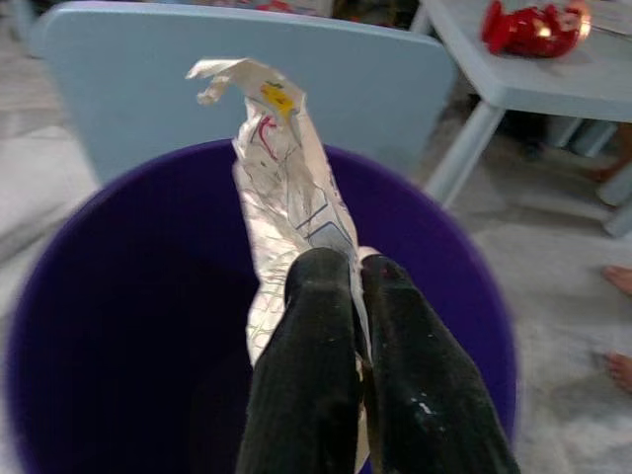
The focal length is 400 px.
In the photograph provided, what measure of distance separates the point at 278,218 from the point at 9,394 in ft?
0.525

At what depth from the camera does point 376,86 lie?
1.331 feet

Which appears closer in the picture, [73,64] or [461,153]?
[73,64]

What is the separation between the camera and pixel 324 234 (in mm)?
117

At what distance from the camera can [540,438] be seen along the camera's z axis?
811 millimetres

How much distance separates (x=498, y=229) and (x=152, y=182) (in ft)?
3.554

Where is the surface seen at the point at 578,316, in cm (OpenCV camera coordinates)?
(66.1, 21.1, 100.2)

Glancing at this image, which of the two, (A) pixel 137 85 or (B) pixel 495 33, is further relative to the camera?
(B) pixel 495 33

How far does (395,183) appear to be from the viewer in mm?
317

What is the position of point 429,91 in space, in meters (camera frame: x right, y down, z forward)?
(0.118, -0.150, 0.420)

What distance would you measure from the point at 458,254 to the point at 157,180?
0.225 m

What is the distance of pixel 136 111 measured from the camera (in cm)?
38.1

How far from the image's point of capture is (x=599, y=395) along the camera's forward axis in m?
0.884

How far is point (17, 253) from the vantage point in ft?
2.945

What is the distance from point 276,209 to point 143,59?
0.994ft

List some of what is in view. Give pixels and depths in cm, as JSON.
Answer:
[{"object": "paper", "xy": [282, 168], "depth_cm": 12.4}]

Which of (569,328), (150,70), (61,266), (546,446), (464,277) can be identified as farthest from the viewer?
(569,328)

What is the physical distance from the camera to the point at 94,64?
34.7 cm
